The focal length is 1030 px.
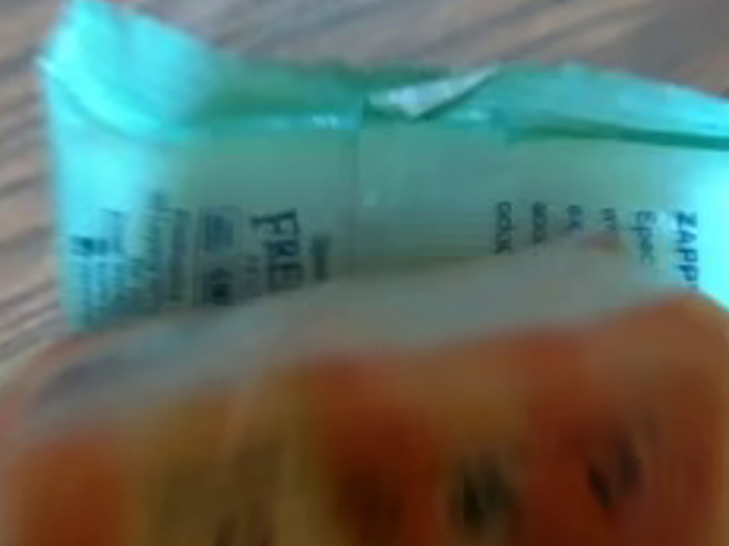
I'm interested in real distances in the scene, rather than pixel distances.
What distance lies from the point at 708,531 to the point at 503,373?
1.6 cm

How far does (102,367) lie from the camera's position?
74 mm

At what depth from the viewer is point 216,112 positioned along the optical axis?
0.295 ft

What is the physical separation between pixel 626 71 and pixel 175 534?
0.502 feet

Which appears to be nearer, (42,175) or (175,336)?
(175,336)

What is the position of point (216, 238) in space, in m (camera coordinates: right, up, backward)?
(-0.013, 0.003, -0.088)

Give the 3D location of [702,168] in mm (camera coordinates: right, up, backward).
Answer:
(28, 9, -85)

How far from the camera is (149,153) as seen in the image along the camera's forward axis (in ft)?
0.295

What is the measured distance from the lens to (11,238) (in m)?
0.194

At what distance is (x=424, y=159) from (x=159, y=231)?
2.4cm

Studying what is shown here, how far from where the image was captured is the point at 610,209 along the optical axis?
3.32 inches

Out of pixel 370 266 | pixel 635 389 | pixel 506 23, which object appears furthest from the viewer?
pixel 506 23

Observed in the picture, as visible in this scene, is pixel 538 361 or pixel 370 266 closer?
pixel 538 361

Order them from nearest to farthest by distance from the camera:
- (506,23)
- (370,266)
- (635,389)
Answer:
(635,389) → (370,266) → (506,23)

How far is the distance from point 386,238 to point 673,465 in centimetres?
3.2

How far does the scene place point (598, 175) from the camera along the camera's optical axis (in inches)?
3.34

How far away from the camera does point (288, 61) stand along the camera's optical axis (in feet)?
0.628

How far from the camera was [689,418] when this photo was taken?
0.064 metres

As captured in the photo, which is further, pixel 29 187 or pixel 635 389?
pixel 29 187

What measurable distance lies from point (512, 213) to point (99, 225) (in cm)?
3.7

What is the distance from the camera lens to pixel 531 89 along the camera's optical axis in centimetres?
8.9

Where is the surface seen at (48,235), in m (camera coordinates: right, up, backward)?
(-0.060, 0.007, -0.194)
